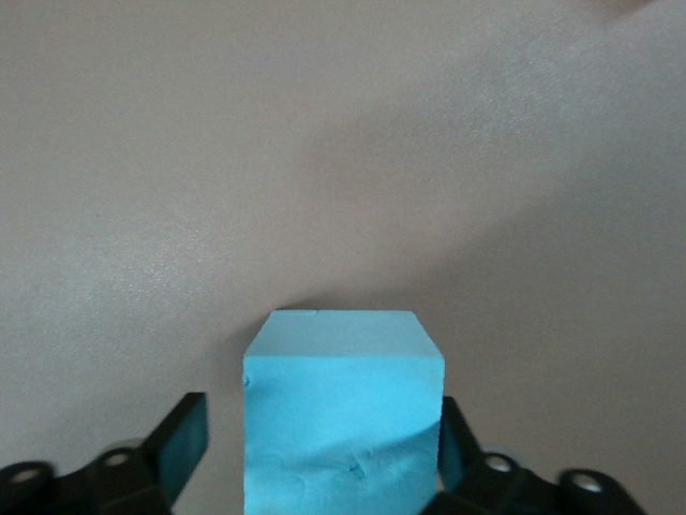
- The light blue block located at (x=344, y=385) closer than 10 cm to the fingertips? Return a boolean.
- True
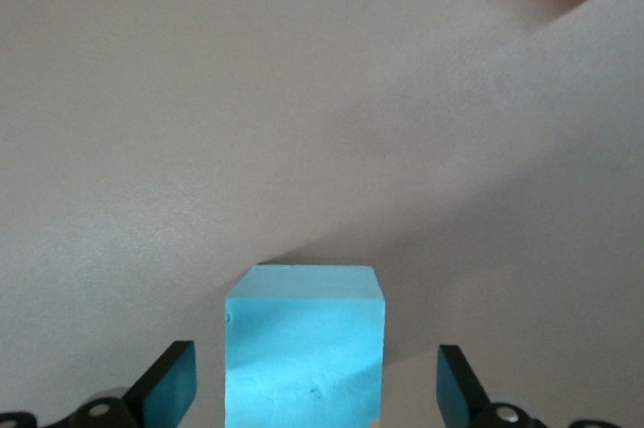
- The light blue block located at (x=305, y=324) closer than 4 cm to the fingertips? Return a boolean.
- True
